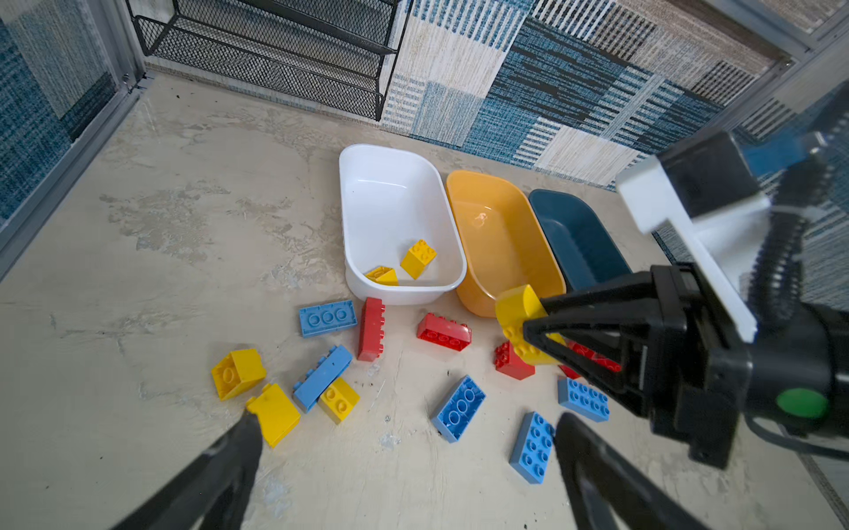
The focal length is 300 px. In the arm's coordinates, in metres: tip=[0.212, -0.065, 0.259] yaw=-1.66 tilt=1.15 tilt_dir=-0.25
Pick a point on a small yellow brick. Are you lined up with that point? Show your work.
Small yellow brick: pixel (420, 256)
Spot straight below the gripper: (324, 476)
Error right in the image ≈ 0.084 m
Error up in the image ≈ 0.235 m
Image right, in the arm's axes = (cos(yaw), sin(yaw)) = (cos(-1.66), sin(-1.66)) = (-0.089, -0.996)
Image up, in the arm's axes = (-sin(yaw), cos(yaw)) = (0.996, -0.089)
Move = error right · image right + error up · image up = 0.084 · (-0.089, -0.996) + 0.235 · (0.996, -0.089) = (0.227, -0.105) m
Goal = tip + move = (0.212, -0.065) + (0.227, -0.105) = (0.439, -0.170) m
Distance to move = √(0.227² + (-0.105)²) = 0.250 m
Lined up (within 0.02 m)? 0.250 ≥ 0.02, so no
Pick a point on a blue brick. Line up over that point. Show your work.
Blue brick: pixel (455, 413)
Spot straight below the gripper: (324, 476)
Error right in the image ≈ 0.131 m
Error up in the image ≈ 0.056 m
Image right, in the arm's axes = (cos(yaw), sin(yaw)) = (cos(-1.66), sin(-1.66)) = (-0.089, -0.996)
Image up, in the arm's axes = (-sin(yaw), cos(yaw)) = (0.996, -0.089)
Move = error right · image right + error up · image up = 0.131 · (-0.089, -0.996) + 0.056 · (0.996, -0.089) = (0.044, -0.135) m
Goal = tip + move = (0.212, -0.065) + (0.044, -0.135) = (0.256, -0.200) m
Distance to move = √(0.044² + (-0.135)²) = 0.142 m
Lined up before moving (within 0.02 m)? 0.142 ≥ 0.02, so no
